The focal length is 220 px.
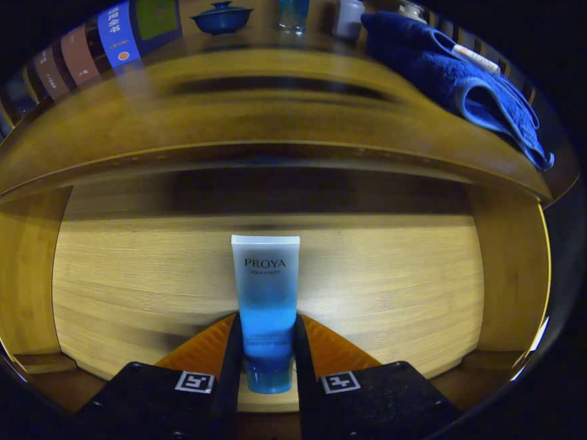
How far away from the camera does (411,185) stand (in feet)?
0.658

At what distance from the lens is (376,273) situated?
0.167m

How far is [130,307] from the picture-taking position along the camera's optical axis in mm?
132

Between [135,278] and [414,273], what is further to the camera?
[414,273]

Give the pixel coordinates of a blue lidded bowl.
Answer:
(222, 17)

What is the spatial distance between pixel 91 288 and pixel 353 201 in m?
0.262

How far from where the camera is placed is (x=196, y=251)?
0.157m

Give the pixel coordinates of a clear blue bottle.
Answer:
(294, 7)

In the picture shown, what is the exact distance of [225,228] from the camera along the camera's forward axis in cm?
16.6

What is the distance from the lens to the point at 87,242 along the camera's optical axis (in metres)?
0.143

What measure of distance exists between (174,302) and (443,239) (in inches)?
10.00

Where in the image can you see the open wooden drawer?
(138,285)

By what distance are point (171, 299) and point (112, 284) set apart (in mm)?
64

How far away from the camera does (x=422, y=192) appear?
0.656 feet

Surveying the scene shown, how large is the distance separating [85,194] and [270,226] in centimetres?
21.4

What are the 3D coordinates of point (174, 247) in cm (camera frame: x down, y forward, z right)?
(2.5, 15.6, -9.5)

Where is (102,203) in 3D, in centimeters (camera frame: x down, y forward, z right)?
(-2.3, 15.9, -18.9)

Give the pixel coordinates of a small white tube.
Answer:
(474, 58)

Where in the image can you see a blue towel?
(455, 84)

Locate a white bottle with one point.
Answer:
(349, 14)

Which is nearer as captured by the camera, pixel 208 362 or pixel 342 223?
pixel 208 362

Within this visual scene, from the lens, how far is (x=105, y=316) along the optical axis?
0.407 feet

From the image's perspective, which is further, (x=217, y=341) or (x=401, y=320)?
(x=401, y=320)
